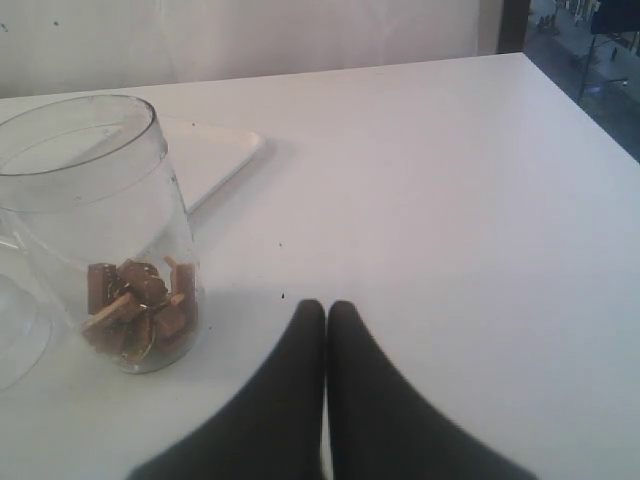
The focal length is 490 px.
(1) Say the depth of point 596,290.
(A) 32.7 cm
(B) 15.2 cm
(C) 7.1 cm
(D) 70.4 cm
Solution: (A) 32.7 cm
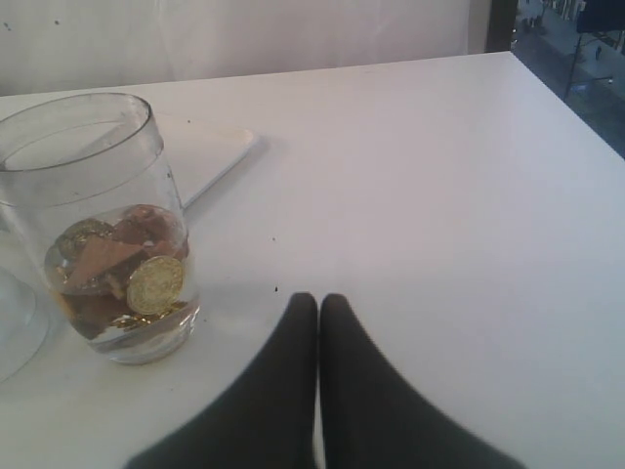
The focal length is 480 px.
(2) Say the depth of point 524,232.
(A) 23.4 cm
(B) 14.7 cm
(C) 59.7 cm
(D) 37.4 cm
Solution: (D) 37.4 cm
